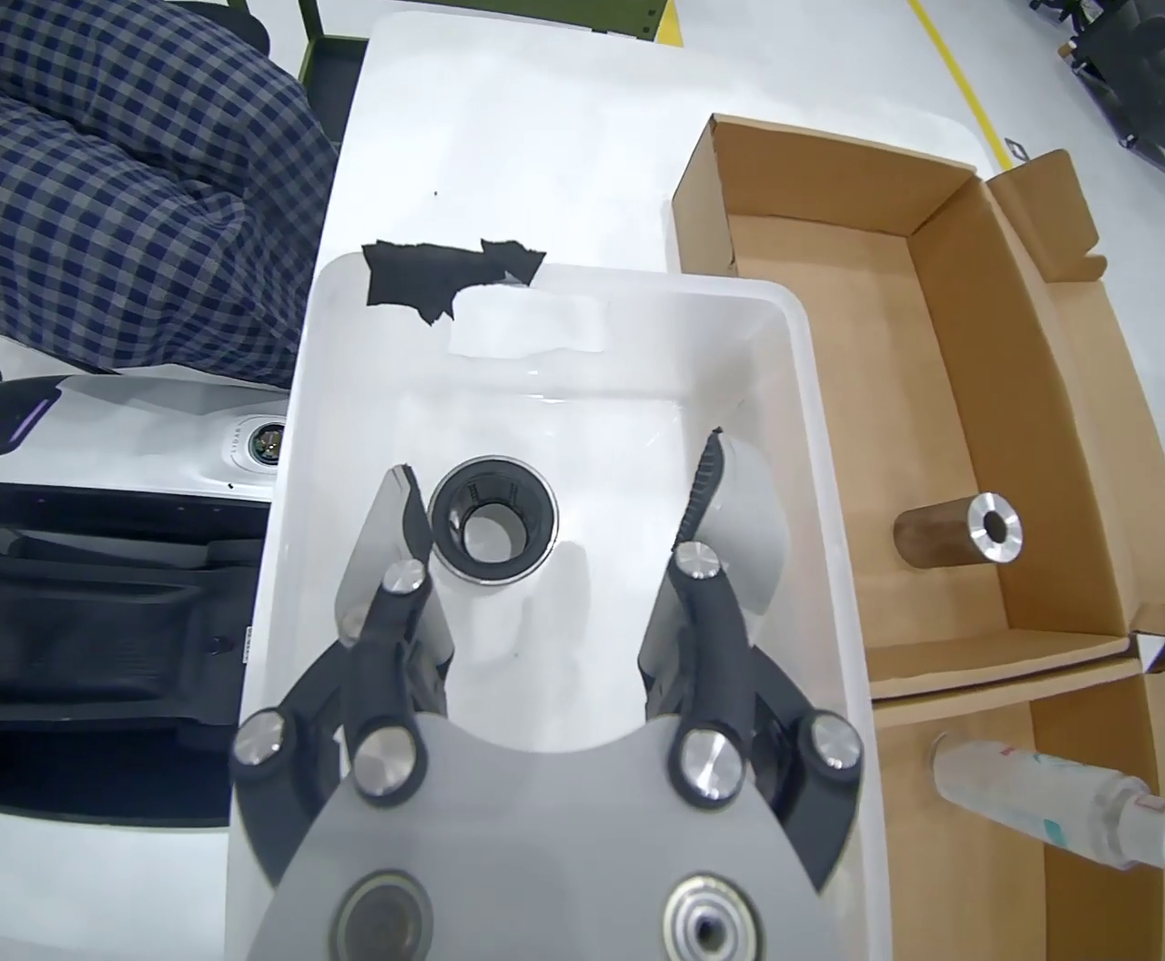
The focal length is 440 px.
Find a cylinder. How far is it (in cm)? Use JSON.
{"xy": [966, 539], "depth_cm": 22.3}
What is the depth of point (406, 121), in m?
0.306
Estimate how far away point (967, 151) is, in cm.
39.3
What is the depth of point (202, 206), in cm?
39.7
